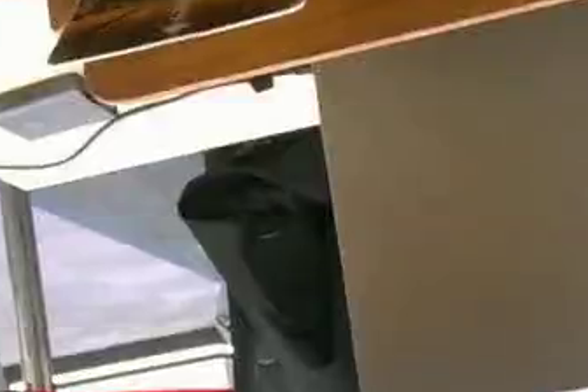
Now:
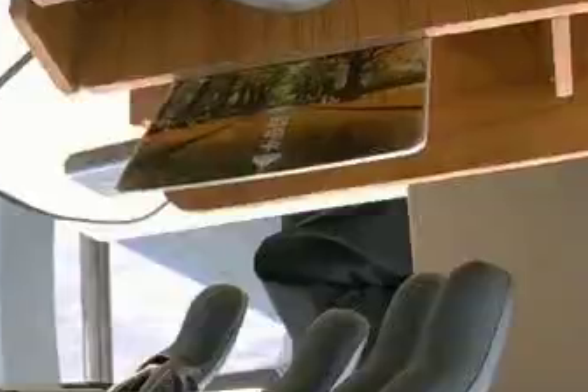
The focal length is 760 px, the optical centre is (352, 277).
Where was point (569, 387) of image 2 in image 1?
[473, 264]
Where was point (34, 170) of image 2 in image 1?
out of view
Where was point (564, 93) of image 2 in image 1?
out of view
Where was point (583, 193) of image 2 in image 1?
[477, 93]
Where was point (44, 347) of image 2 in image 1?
out of view
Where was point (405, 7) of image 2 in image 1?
out of view
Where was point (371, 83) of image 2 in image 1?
out of view
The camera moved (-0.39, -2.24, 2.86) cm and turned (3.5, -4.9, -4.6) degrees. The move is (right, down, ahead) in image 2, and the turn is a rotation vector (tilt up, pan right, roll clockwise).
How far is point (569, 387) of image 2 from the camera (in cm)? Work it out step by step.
Same point in image 1: (473, 264)
Lens distortion: small
Without the rotation = (473, 264) rotated by (-3.5, 4.9, 4.6) degrees = (540, 323)
Parallax in y = 323 − 387 = -64 px
Pixels from centre = 323 − 277 = 46 px
Depth = (focal length × move down − pixels from centre × move ahead) / parallax = (760 × (-2.24) − 46 × 2.86) / (-64) = (-1702.4 − 131.56) / (-64) = -1833.96 / (-64) = 28.7 cm
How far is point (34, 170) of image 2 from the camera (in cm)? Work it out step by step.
Same point in image 1: out of view, so can't triangulate
Depth by eye ≈ 48.8 cm
